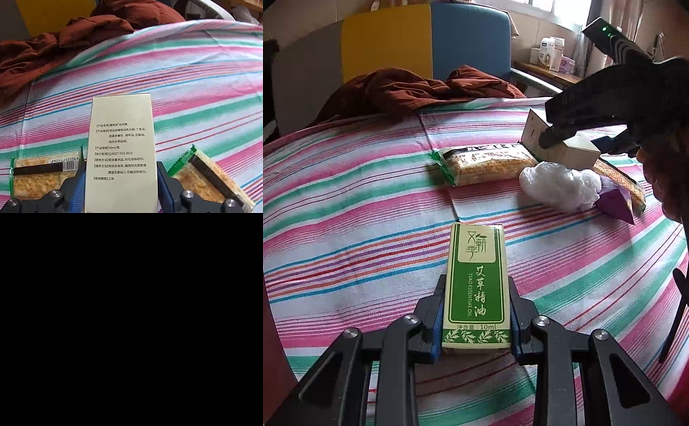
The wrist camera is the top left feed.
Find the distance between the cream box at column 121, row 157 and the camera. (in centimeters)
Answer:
Maybe 10.2 cm.
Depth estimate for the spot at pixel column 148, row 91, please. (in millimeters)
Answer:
The depth is 192 mm.
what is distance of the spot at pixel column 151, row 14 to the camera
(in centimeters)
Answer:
Estimated at 36.6 cm.
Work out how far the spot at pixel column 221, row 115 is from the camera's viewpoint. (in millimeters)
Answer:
Around 167 mm.
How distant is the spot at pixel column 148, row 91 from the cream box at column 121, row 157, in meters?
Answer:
Roughly 0.109 m in a straight line.
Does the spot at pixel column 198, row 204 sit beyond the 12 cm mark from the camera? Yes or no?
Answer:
no
